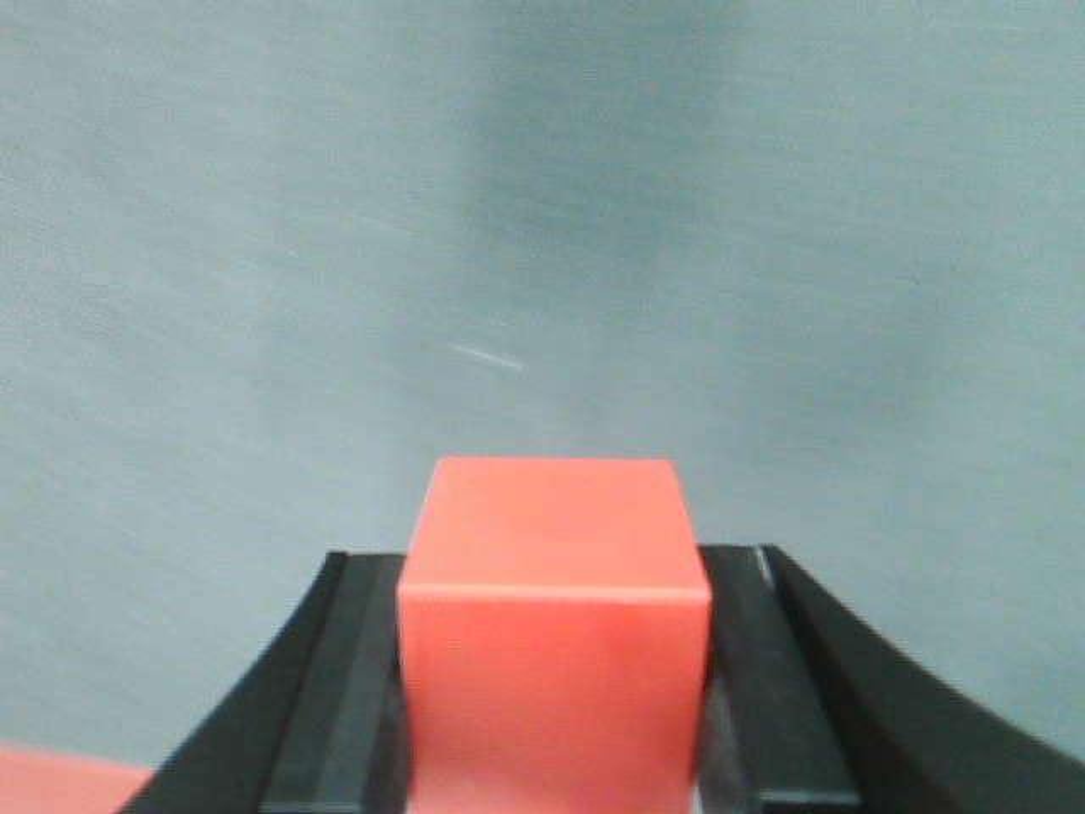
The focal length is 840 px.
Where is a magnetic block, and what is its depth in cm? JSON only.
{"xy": [555, 597], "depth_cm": 9.0}
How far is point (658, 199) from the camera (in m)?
0.219
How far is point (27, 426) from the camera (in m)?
0.237
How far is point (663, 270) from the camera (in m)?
0.222
